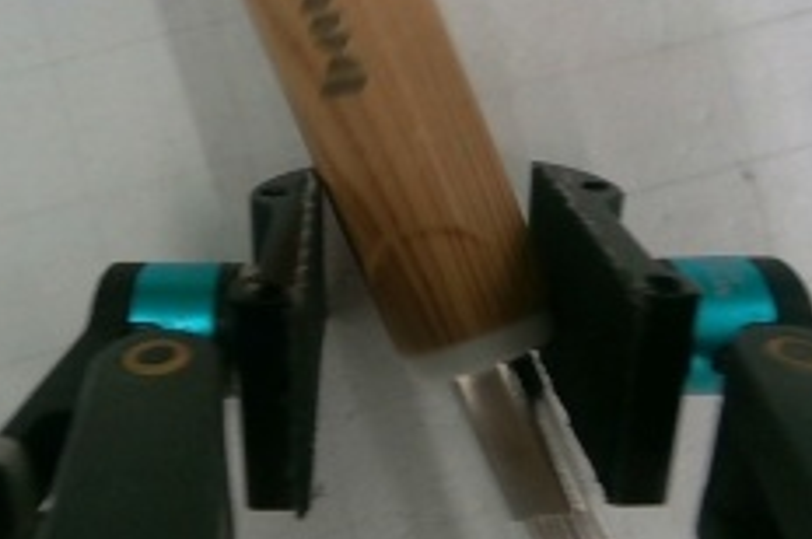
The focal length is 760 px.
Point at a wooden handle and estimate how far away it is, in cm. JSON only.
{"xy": [351, 33], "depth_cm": 8.0}
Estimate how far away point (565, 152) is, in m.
0.106
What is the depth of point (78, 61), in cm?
10.4
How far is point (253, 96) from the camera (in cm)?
10.4
